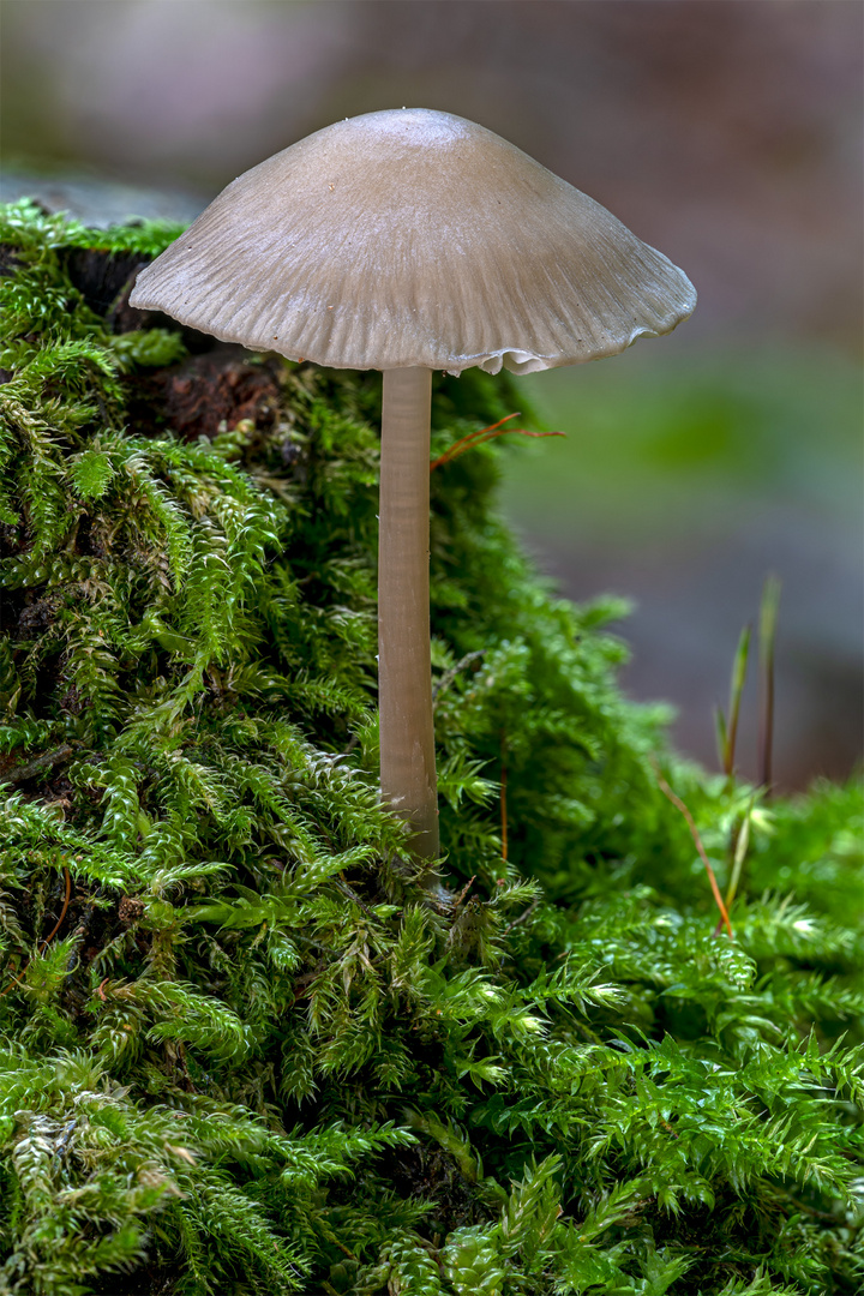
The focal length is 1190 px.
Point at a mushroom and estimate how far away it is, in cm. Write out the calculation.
Position in the image: (409, 311)
Edges: (409, 109), (420, 856)
Span in the image = sqrt((420 - 409)^2 + (856 - 109)^2) = 747 px
Physical span ≈ 5.6 cm
Depth = focal length * physical span / span in the image = 1190 * 5.6 / 747 = 8.9 cm
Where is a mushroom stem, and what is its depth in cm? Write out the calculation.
Position in the image: (406, 610)
Edges: (402, 372), (418, 855)
Span in the image = sqrt((418 - 402)^2 + (855 - 372)^2) = 483 px
Physical span ≈ 4.2 cm
Depth = focal length * physical span / span in the image = 1190 * 4.2 / 483 = 10.3 cm
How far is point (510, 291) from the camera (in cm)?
8.8
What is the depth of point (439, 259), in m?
0.087
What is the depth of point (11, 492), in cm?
11.1
